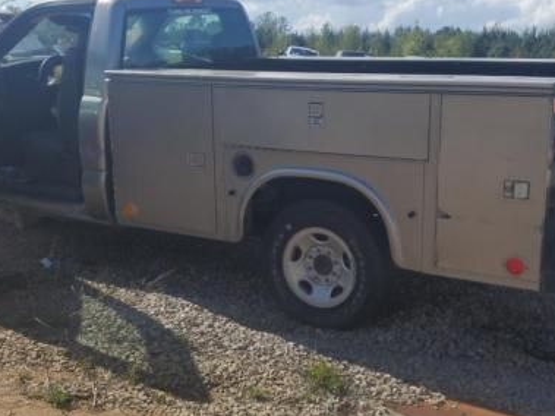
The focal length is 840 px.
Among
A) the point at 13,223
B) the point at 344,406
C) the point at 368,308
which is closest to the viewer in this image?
the point at 344,406

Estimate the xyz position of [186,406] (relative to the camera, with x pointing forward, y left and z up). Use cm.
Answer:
(428, 46, -101)

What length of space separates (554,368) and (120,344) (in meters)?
2.54

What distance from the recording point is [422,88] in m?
4.60

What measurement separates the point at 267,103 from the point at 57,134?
2.25m

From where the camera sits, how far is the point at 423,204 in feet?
15.7

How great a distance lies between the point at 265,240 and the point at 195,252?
1457 mm

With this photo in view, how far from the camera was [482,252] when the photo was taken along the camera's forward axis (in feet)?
15.4

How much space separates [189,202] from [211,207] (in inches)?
7.2

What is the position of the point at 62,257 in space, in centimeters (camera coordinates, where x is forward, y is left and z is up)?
(664, 171, -39)

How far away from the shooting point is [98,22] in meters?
6.01

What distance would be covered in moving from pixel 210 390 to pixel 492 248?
1.73 m

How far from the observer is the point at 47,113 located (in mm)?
7006

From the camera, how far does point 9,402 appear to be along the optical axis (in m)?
4.22

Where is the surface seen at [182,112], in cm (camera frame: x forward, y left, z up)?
(549, 63, 63)

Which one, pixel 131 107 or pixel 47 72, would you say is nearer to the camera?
pixel 131 107

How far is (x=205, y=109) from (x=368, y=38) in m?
49.4

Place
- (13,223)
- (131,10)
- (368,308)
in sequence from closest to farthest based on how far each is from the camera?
(368,308)
(131,10)
(13,223)

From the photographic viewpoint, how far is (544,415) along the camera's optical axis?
434 cm

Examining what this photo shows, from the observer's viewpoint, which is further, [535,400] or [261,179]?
[261,179]

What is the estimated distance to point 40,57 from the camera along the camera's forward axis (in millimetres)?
6994

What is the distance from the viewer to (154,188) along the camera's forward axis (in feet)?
19.0

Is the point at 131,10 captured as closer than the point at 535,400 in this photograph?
No
